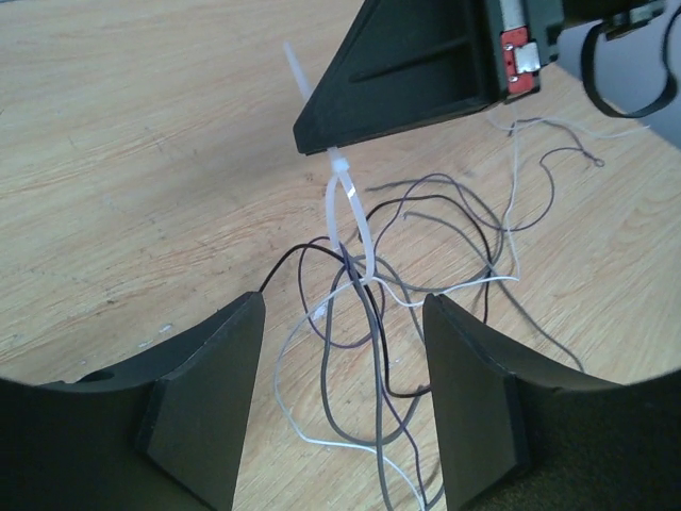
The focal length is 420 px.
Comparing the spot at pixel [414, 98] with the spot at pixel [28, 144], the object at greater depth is the spot at pixel [28, 144].
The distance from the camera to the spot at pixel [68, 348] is 256 millimeters.
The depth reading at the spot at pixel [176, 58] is 426 millimeters.
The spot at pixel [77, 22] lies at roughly 423 millimeters from the camera.
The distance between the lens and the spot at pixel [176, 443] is 73 millimeters.
